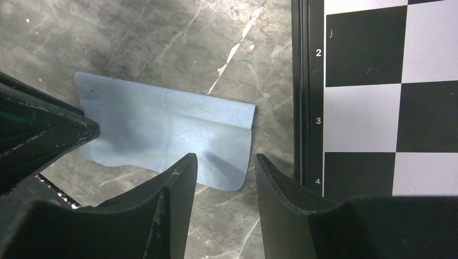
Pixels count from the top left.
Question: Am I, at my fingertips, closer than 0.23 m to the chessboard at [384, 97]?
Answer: Yes.

